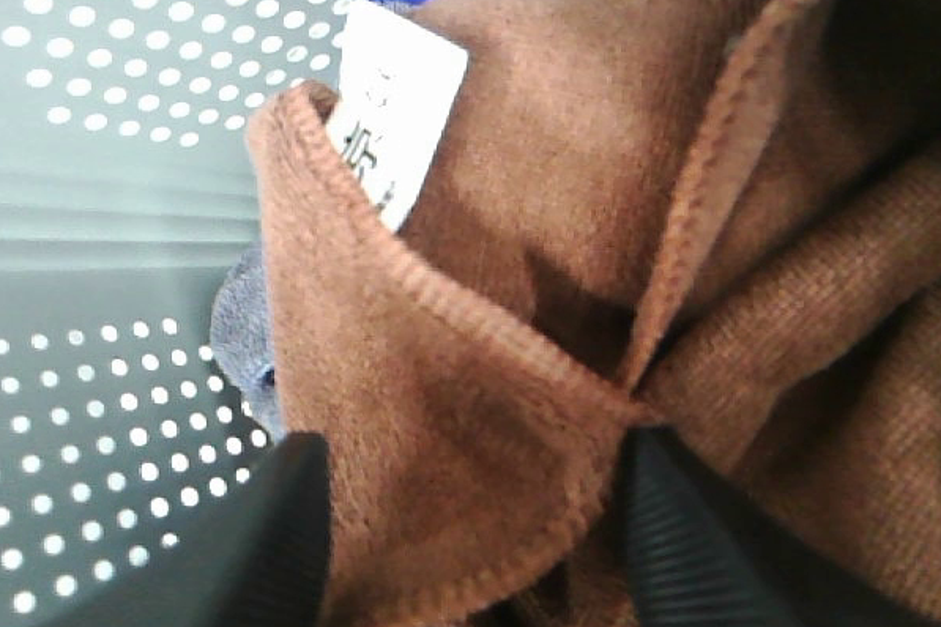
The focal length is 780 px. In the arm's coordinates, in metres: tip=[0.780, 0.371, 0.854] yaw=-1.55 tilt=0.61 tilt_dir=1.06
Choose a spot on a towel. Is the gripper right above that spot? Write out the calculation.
Towel: at (508, 317)
Going straight down, the gripper lands at: (472, 486)
Error right in the image ≈ 0.007 m
Error up in the image ≈ 0.028 m
Image right, in the arm's axes = (cos(yaw), sin(yaw)) = (cos(-1.55), sin(-1.55)) = (0.021, -1.000)
Image up, in the arm's axes = (-sin(yaw), cos(yaw)) = (1.000, 0.021)
Move = error right * image right + error up * image up = 0.007 * (0.021, -1.000) + 0.028 * (1.000, 0.021) = (0.028, -0.006) m
Target = tip + move = (0.780, 0.371) + (0.028, -0.006) = (0.808, 0.365) m
Distance to move = sqrt(0.028^2 + (-0.006)^2) = 0.029 m
Lined up (within 0.02 m)? 0.029 >= 0.02, so no
